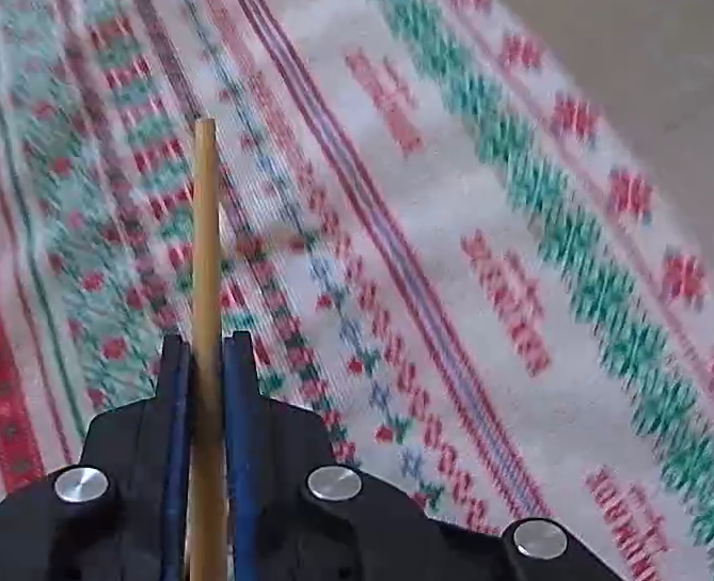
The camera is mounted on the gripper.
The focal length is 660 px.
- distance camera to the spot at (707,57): 56.7 cm.
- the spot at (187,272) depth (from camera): 17.7 cm.
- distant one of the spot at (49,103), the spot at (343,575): The spot at (49,103).
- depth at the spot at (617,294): 16.9 cm.
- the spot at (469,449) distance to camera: 15.9 cm.
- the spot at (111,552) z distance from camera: 7.0 cm.
